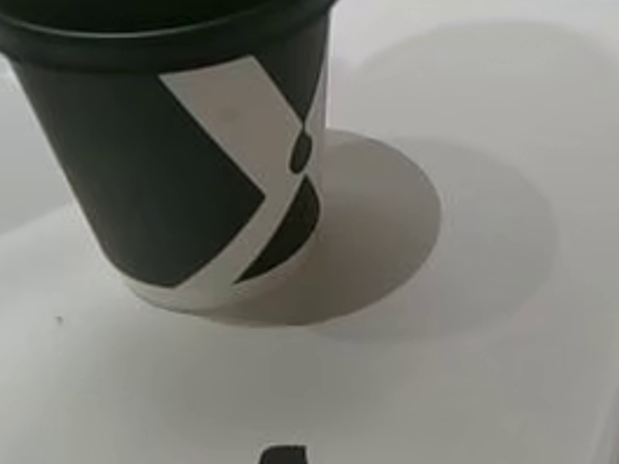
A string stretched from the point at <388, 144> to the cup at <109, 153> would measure 4.7 inches.
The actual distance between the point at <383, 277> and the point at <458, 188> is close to 1.9 inches.
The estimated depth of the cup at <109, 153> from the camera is 8.3 inches.
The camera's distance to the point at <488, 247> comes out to 10.4 inches.
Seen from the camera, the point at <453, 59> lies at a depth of 13.6 inches.
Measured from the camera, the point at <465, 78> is 13.2 inches away.
